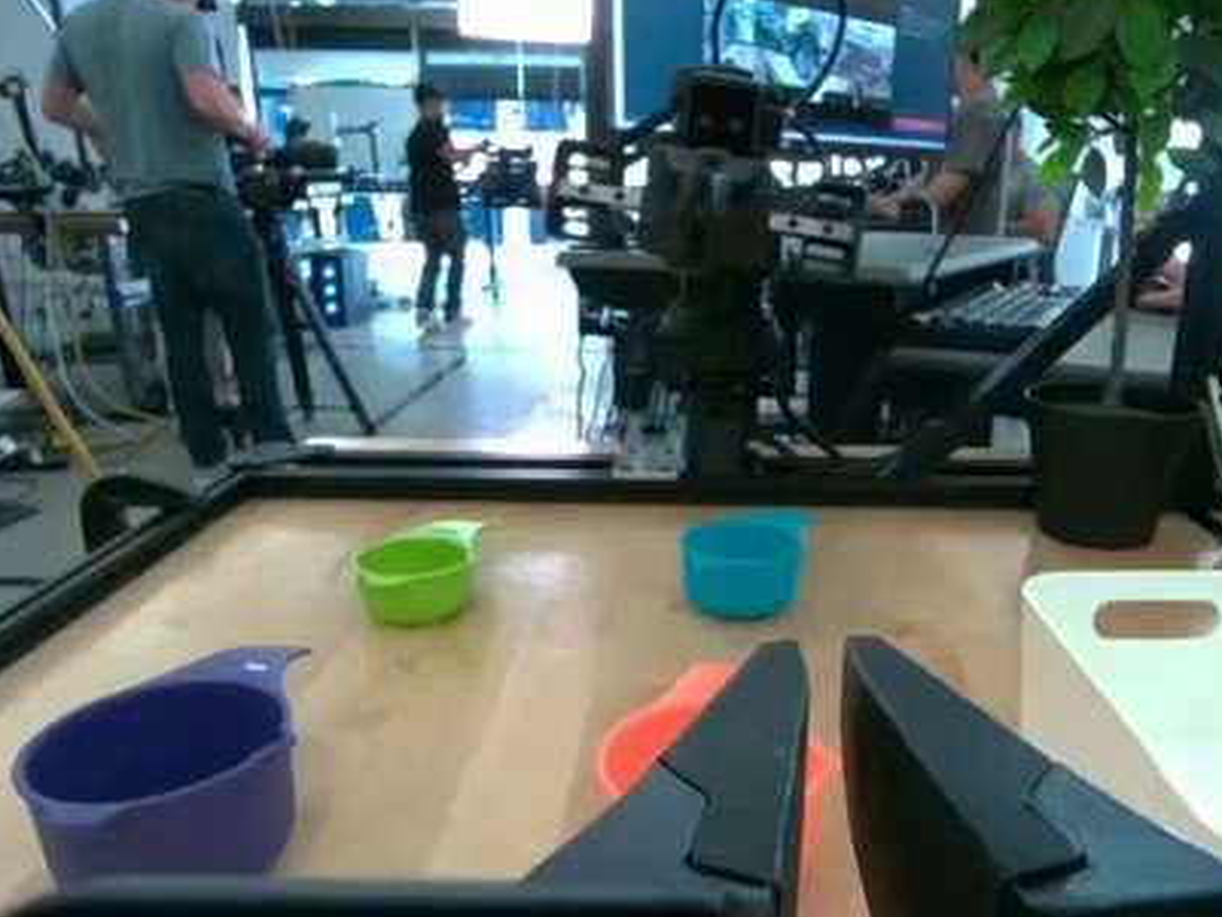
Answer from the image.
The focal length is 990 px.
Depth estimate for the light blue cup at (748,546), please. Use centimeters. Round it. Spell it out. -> Sixty centimetres.
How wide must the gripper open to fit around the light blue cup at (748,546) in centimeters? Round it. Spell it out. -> Seven centimetres.
